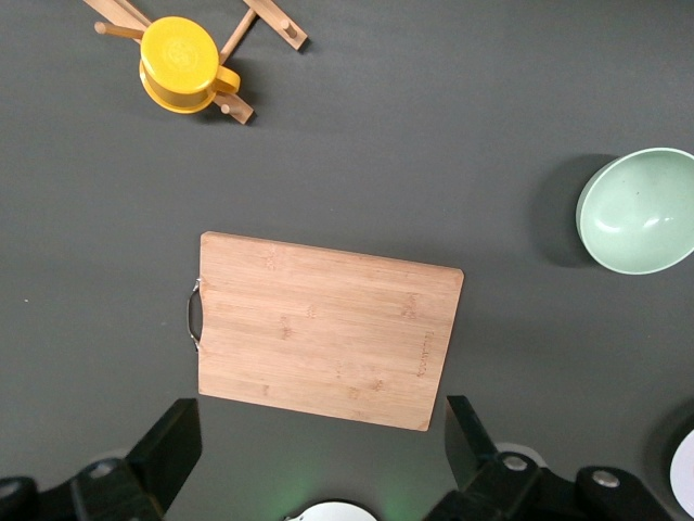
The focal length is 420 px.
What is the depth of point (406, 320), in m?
0.539
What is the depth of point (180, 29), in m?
0.377
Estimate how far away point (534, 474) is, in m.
0.101
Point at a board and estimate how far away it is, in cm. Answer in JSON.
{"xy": [326, 331], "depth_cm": 55.4}
